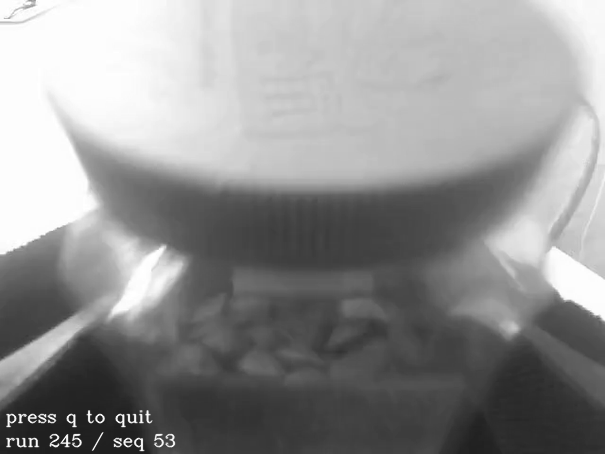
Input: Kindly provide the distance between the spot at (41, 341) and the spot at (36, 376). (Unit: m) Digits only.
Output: 0.013
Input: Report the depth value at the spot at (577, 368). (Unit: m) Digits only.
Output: 0.084
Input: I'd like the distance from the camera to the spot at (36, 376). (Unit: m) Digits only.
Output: 0.079
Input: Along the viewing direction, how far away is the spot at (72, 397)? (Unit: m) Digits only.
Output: 0.091
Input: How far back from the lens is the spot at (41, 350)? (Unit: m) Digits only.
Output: 0.087
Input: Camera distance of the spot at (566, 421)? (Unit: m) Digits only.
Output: 0.081
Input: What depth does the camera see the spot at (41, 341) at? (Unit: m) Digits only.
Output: 0.090
